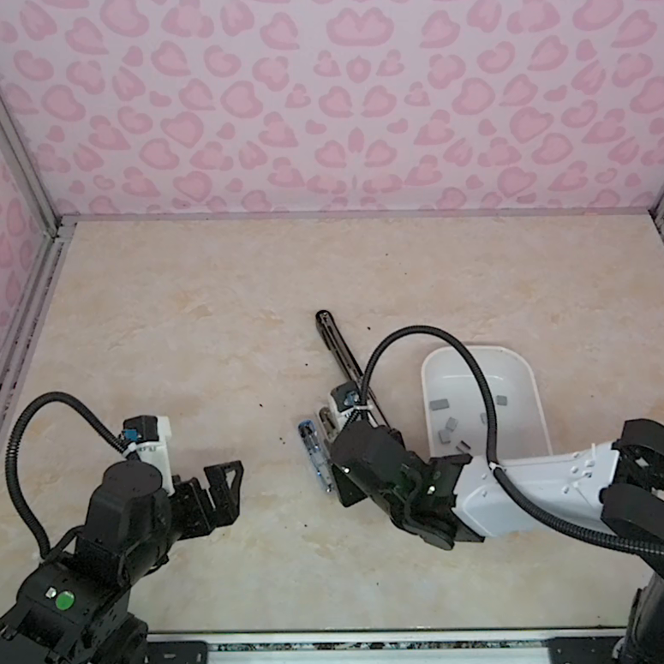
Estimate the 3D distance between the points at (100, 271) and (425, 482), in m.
0.75
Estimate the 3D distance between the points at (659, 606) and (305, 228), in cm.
82.3
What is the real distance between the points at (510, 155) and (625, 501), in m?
0.81
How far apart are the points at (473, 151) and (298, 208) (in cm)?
34.8
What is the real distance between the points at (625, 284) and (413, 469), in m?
0.65
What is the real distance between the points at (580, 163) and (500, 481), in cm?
78.1
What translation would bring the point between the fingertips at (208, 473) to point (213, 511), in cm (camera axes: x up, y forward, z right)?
-1.4, -9.0, 2.2
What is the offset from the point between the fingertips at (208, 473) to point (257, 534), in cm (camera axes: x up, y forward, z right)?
-9.5, 4.4, 5.8
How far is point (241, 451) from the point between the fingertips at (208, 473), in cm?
12.4
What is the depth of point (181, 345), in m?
1.05
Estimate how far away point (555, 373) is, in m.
1.01
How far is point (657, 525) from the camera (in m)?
0.46
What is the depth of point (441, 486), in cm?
65.6
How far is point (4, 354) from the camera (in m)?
1.10
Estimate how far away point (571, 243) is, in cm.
119.7
